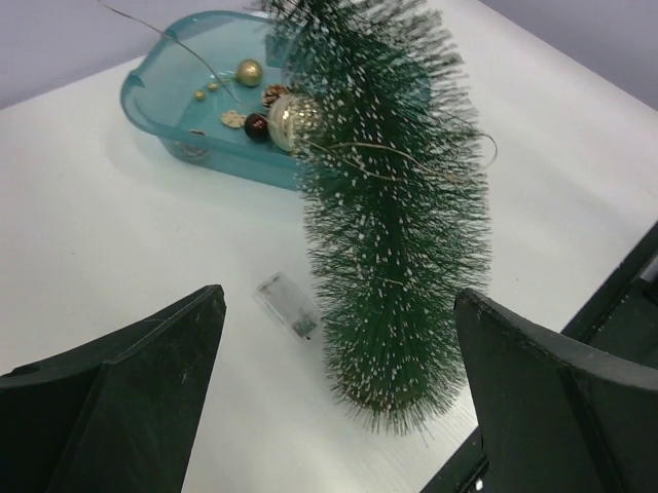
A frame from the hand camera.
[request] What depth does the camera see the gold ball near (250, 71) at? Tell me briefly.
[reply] Roughly 23 inches from the viewpoint.
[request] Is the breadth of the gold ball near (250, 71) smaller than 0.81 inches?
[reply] Nope.
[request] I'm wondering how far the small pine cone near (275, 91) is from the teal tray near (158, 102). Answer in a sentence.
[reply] They're about 6 inches apart.
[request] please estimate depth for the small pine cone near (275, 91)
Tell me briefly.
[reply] Approximately 22 inches.
